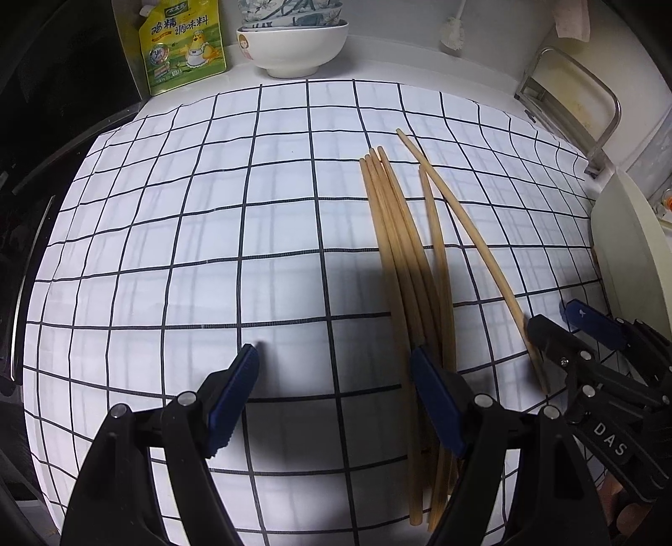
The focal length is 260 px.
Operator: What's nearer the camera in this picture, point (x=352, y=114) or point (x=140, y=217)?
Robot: point (x=140, y=217)
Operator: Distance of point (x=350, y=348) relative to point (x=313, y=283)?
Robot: 4.0 cm
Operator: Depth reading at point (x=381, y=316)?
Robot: 13.4 cm
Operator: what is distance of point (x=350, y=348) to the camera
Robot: 12.6 cm
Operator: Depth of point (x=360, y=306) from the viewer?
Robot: 13.6 cm
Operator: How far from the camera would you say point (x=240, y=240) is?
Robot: 14.6 cm
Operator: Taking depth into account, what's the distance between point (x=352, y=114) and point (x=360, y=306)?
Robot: 18.2 cm
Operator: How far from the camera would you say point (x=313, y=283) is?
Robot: 13.9 cm
